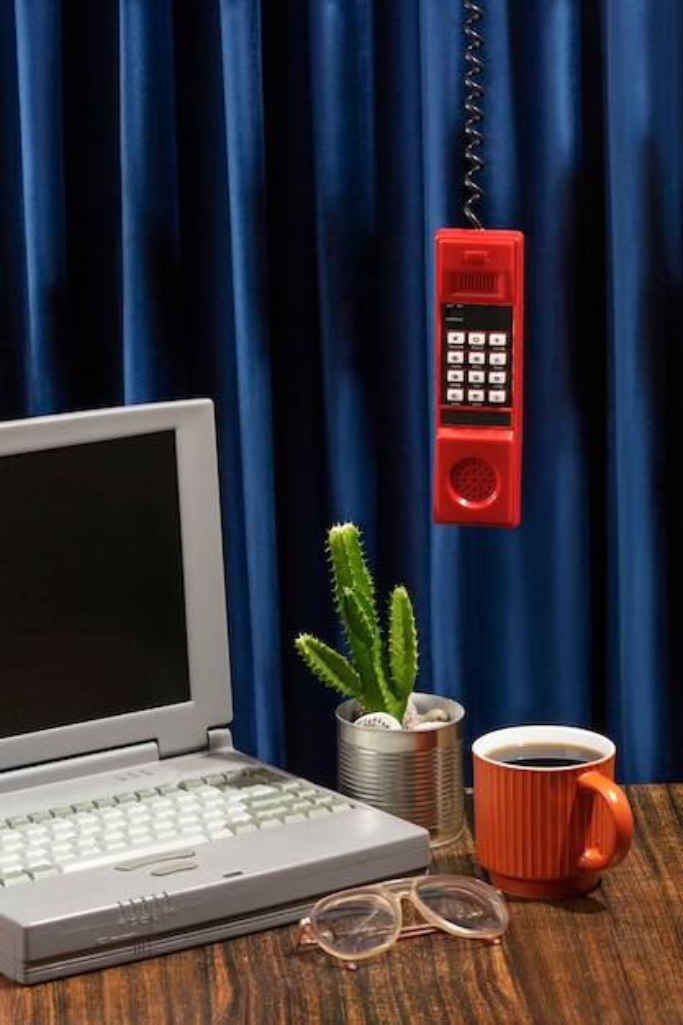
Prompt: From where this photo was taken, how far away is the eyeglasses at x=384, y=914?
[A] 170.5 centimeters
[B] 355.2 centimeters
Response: A

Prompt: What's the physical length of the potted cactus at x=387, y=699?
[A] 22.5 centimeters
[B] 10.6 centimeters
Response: A

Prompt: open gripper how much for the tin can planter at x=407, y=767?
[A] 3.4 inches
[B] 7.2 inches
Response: A

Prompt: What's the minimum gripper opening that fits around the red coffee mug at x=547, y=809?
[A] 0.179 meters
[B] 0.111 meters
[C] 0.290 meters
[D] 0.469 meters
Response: B

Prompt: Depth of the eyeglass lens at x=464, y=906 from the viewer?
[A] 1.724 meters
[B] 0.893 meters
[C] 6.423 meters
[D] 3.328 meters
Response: A

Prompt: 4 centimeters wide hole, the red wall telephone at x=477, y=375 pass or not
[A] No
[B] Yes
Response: A

